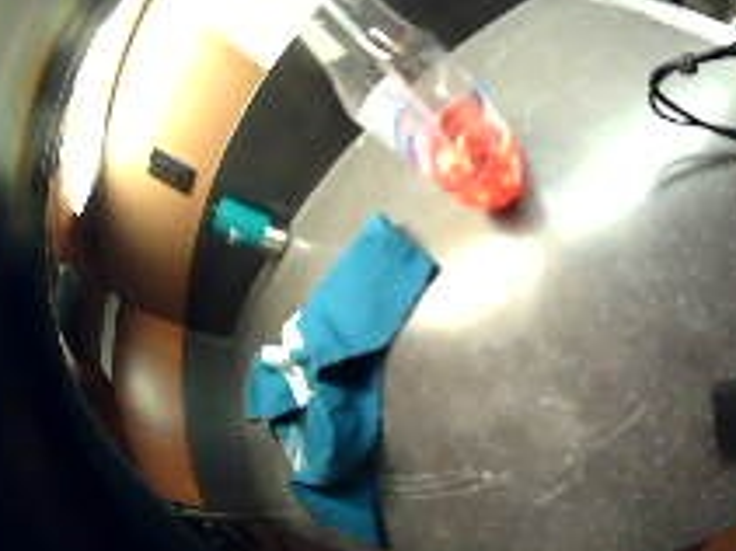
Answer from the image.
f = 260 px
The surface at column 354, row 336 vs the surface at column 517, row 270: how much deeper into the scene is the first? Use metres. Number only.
0.126
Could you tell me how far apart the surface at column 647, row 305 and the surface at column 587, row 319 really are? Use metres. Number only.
0.036
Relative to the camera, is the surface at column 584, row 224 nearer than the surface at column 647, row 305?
No
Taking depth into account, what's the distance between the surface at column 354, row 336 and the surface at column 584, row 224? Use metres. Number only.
0.239
